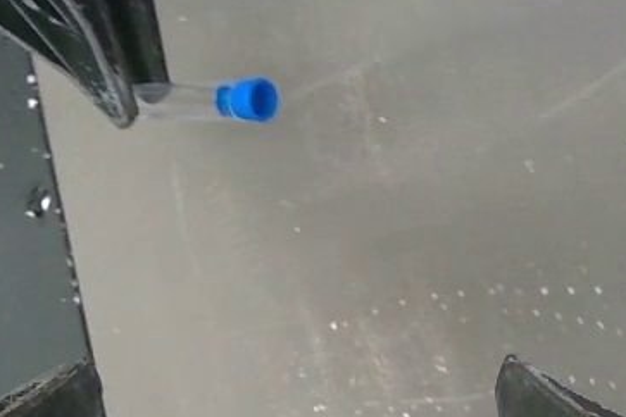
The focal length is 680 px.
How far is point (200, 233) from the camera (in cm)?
37.0
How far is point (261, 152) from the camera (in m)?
0.37
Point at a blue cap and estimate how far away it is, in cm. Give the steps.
Pixel: (250, 100)
Edge pixels: (216, 99), (278, 99)
Apparent span = 278 - 216 = 62 px
True span ≈ 2.0 cm
Depth = focal length · true span / apparent span = 680 · 2.0 / 62 = 21.9 cm
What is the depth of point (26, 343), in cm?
38.1
